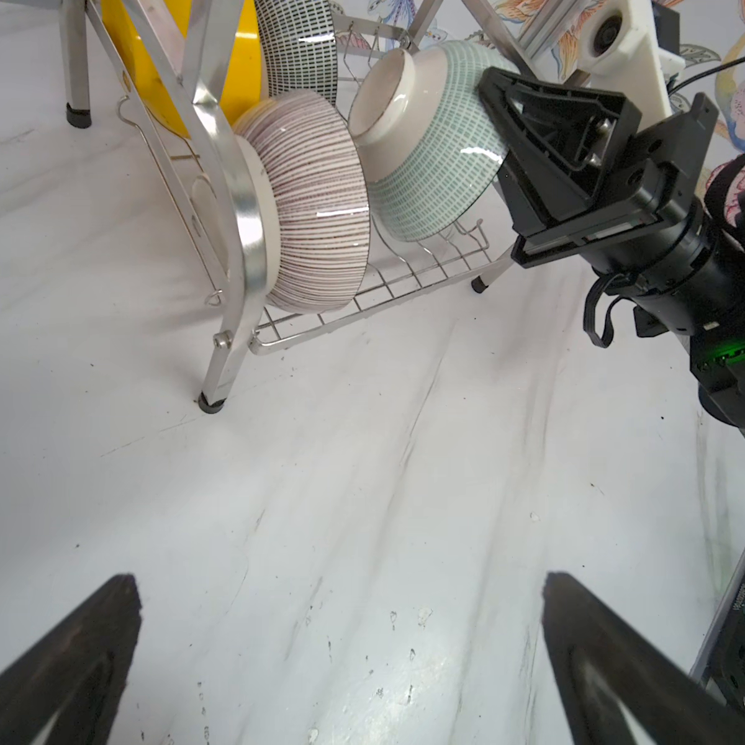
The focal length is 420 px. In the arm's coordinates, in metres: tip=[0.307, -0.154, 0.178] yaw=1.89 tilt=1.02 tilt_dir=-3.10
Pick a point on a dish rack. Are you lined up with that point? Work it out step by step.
Dish rack: pixel (193, 53)
Where the gripper would land if lowered vertically: (210, 605)
Gap right in the picture ≈ -0.056 m
Gap up in the picture ≈ 0.161 m
Picture right, in the arm's axes = (cos(yaw), sin(yaw)) = (cos(1.89), sin(1.89)) = (-0.314, 0.949)
Picture up, in the arm's axes = (-sin(yaw), cos(yaw)) = (-0.949, -0.314)
Move = gap right * picture right + gap up * picture up = -0.056 * (-0.314, 0.949) + 0.161 * (-0.949, -0.314) = (-0.135, -0.104) m
Target = tip + move = (0.307, -0.154) + (-0.135, -0.104) = (0.172, -0.258) m
Length of the move = sqrt((-0.135)^2 + (-0.104)^2) = 0.170 m
Lined up (within 0.02 m)? 0.170 >= 0.02, so no
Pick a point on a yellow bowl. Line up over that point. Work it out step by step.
Yellow bowl: pixel (246, 86)
Where the gripper would land if lowered vertically: (210, 605)
Gap right in the picture ≈ -0.033 m, ignoring height (the point only appears right of the landing spot because of the viewpoint)
Gap up in the picture ≈ 0.242 m
Picture right, in the arm's axes = (cos(yaw), sin(yaw)) = (cos(1.89), sin(1.89)) = (-0.314, 0.949)
Picture up, in the arm's axes = (-sin(yaw), cos(yaw)) = (-0.949, -0.314)
Move = gap right * picture right + gap up * picture up = -0.033 * (-0.314, 0.949) + 0.242 * (-0.949, -0.314) = (-0.219, -0.107) m
Target = tip + move = (0.307, -0.154) + (-0.219, -0.107) = (0.088, -0.261) m
Length of the move = sqrt((-0.219)^2 + (-0.107)^2) = 0.244 m
Already lined up (within 0.02 m)? 0.244 >= 0.02, so no
